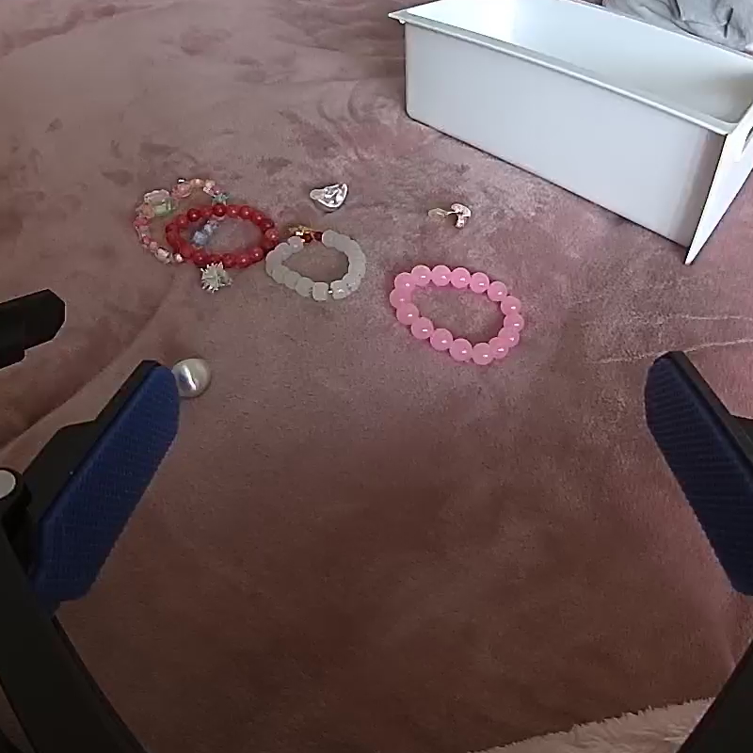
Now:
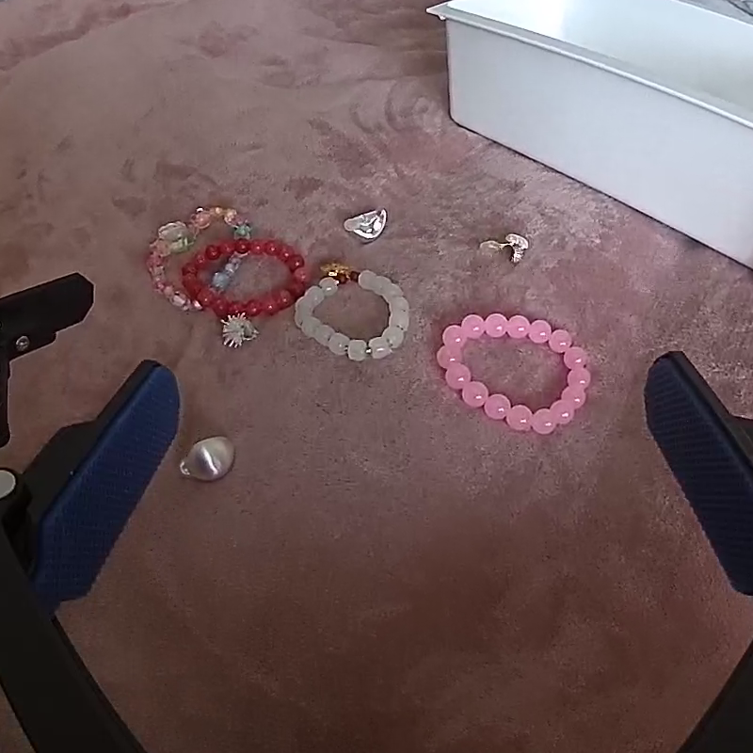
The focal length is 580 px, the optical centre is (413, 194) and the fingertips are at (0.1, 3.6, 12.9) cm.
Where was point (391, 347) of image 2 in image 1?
[350, 290]
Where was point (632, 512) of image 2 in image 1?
[561, 430]
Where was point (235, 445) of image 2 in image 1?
[212, 368]
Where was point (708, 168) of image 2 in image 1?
[635, 155]
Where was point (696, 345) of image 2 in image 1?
[619, 298]
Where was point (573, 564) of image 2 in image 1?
[510, 473]
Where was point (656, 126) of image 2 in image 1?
[589, 116]
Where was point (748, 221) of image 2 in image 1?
[668, 200]
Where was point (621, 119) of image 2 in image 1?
[559, 110]
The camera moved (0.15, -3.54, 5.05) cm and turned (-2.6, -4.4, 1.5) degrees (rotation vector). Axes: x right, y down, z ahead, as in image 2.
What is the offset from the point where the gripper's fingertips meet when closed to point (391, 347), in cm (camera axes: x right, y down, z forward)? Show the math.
Same point in image 1: (350, 290)
Lens distortion: small
Without the rotation = (350, 290) rotated by (2.6, 4.4, -1.5) degrees = (397, 264)
Parallax in y = 264 - 347 = -83 px
Pixels from centre = 264 - 194 = 70 px
Depth = (focal length * move down - pixels from centre * move ahead) / parallax = (580 * (-3.54) - 70 * 5.05) / (-83) = (-2053.2 - 353.5) / (-83) = -2406.7 / (-83) = 29.0 cm
Right of the camera ≈ -1.1 cm
Down from the camera ≈ 7.8 cm
From the fingertips = (right, down, depth) - fingertips = (-1.1, 7.8, 29.0) - (0.1, 3.6, 12.9) = (-1.2, 4.2, 16.1) cm
If I closed now, would that point be between the fingertips? no
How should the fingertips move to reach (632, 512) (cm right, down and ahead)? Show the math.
Same point in image 1: (561, 430)
Lens distortion: too large to triangulate
Depth by eye ≈ 21.0 cm
Right of the camera ≈ 9.5 cm
Down from the camera ≈ 13.7 cm
From the fingertips = (right, down, depth) - fingertips = (9.5, 13.7, 21.0) - (0.1, 3.6, 12.9) = (9.4, 10.1, 8.1) cm
If I closed now, would that point be between the fingertips? no
